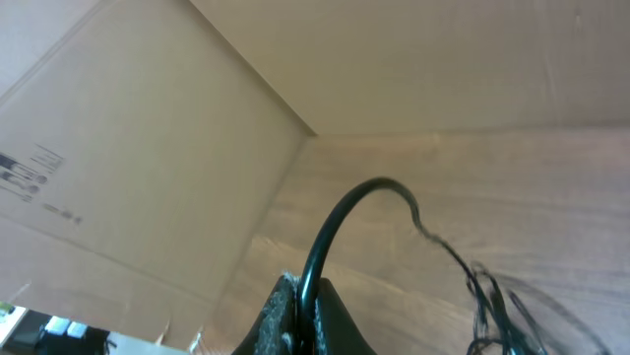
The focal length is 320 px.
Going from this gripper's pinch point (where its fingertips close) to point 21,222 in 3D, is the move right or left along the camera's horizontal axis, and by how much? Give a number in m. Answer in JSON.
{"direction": "left", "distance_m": 0.604}

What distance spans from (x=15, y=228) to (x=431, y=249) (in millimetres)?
843

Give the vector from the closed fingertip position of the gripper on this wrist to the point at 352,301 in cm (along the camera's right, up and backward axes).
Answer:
(8.5, -22.5, -56.8)

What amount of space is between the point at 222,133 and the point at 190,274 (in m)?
0.413

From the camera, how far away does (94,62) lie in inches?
28.60

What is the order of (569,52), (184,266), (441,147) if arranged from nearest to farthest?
(569,52), (441,147), (184,266)

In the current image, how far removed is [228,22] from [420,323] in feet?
2.561

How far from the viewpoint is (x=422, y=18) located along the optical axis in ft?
1.746

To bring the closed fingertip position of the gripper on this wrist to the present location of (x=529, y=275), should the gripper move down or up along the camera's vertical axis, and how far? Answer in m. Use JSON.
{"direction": "down", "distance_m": 0.119}

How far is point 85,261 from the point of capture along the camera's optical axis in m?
0.734

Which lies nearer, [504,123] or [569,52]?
[569,52]

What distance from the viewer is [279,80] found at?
35.68 inches

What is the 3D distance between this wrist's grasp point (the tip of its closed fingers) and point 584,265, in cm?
54.0

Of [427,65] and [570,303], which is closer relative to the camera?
[570,303]

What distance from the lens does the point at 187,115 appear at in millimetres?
871

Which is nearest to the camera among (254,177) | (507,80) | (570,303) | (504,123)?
(570,303)

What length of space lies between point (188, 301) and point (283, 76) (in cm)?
68.3

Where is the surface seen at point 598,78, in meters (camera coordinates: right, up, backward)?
(0.439, 0.149, -0.484)

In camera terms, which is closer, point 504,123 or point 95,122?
point 504,123

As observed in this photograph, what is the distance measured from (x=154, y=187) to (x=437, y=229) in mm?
689

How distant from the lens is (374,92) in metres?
0.759

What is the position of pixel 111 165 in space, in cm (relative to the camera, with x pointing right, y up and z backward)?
(-47.9, 2.6, -75.9)

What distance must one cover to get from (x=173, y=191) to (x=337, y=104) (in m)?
0.502

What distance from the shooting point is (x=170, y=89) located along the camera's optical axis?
2.752 ft

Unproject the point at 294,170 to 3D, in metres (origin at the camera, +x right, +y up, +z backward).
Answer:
(-0.058, 0.020, -1.073)

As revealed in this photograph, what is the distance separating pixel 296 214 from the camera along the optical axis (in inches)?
36.89

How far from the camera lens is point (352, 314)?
2.124ft
